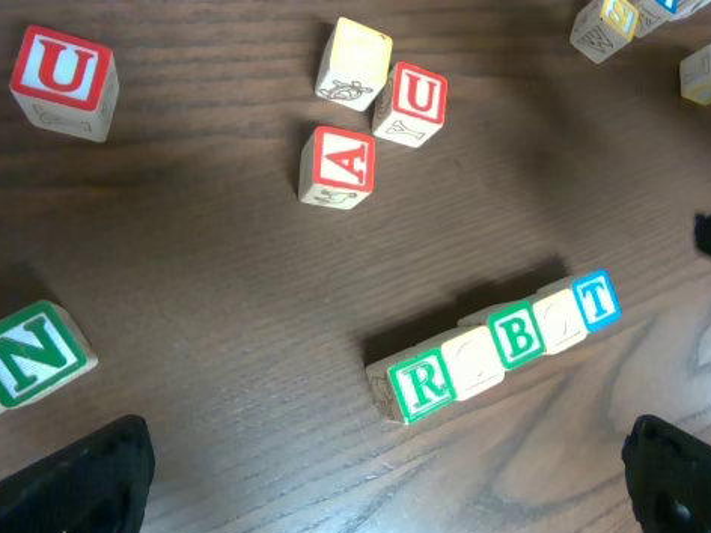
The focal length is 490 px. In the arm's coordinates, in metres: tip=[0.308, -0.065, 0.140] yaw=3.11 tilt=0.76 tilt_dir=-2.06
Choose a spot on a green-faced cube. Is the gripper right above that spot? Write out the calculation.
Green-faced cube: pixel (27, 353)
Where the gripper would land: (259, 404)
Gap right in the image ≈ -0.088 m
Gap up in the image ≈ 0.020 m
Image right, in the arm's axes = (cos(yaw), sin(yaw)) = (cos(3.11), sin(3.11)) = (-1.000, 0.032)
Image up, in the arm's axes = (-sin(yaw), cos(yaw)) = (-0.032, -1.000)
Move = gap right × image right + gap up × image up = -0.088 × (-1.000, 0.032) + 0.020 × (-0.032, -1.000) = (0.087, -0.023) m
Target = tip + move = (0.308, -0.065) + (0.087, -0.023) = (0.395, -0.088) m
Distance to move = √(0.087² + (-0.023)²) = 0.090 m
Lined up (within 0.02 m)? 0.090 ≥ 0.02, so no
